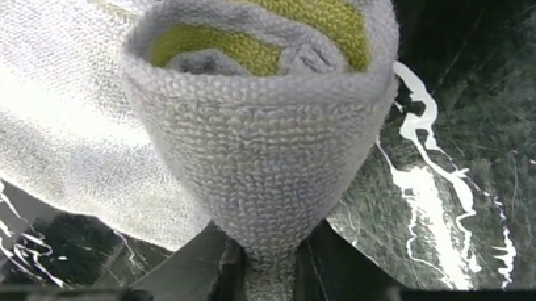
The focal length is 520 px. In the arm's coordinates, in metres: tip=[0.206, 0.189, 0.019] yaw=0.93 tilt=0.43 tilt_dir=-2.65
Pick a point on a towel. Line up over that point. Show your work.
Towel: pixel (76, 17)
Where the gripper would land: (278, 186)
Gap right in the image ~ -0.055 m
Gap up in the image ~ 0.047 m
Image right, in the arm's axes = (cos(yaw), sin(yaw)) = (cos(0.93), sin(0.93)) = (0.598, 0.802)
Image up, in the arm's axes = (-sin(yaw), cos(yaw)) = (-0.802, 0.598)
Move = gap right * image right + gap up * image up = -0.055 * (0.598, 0.802) + 0.047 * (-0.802, 0.598) = (-0.071, -0.016) m
Goal = tip + move = (0.206, 0.189) + (-0.071, -0.016) = (0.135, 0.173) m
Distance to move = sqrt((-0.071)**2 + (-0.016)**2) = 0.073 m
Lined up to begin with (within 0.02 m)? 0.073 >= 0.02, so no
